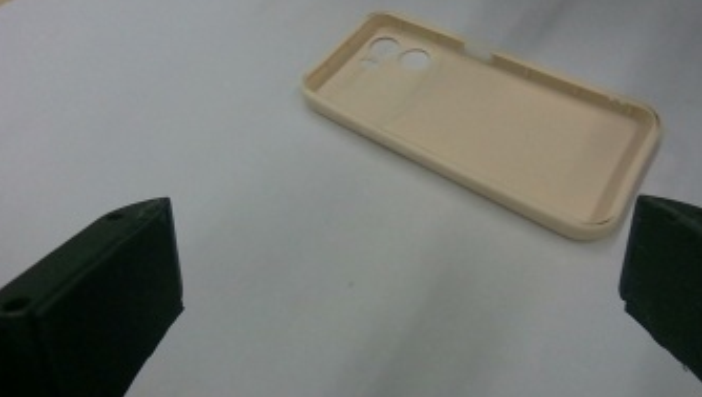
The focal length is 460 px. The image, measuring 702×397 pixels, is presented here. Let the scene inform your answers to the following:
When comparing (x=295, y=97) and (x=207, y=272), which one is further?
(x=295, y=97)

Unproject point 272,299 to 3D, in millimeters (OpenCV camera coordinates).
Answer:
(-32, 42, 191)

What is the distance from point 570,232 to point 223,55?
0.724ft

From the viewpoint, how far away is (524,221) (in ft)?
0.648

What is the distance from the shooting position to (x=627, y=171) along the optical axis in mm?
204

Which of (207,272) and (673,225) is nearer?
(673,225)

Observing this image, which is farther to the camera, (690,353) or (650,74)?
(650,74)

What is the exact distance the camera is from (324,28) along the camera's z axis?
286 millimetres

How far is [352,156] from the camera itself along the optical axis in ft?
0.741

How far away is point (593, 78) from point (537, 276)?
0.123m

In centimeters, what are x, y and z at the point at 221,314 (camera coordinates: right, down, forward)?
(-5.3, 4.7, 19.0)

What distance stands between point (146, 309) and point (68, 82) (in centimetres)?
26.4

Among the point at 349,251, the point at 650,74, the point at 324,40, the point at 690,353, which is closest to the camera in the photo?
the point at 690,353

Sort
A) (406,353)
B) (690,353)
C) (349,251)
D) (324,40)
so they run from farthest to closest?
(324,40), (349,251), (406,353), (690,353)

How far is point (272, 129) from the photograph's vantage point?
0.243 m

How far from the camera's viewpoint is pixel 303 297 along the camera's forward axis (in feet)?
0.621

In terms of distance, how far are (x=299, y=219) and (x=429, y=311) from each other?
0.234 feet

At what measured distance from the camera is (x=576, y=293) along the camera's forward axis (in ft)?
0.582

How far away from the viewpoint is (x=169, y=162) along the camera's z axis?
23.8 cm

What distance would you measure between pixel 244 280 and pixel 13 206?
0.135m

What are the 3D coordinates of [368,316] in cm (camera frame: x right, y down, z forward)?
(0.7, 4.6, 18.2)

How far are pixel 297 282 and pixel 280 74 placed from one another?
132 millimetres

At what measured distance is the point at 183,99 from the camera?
263 mm
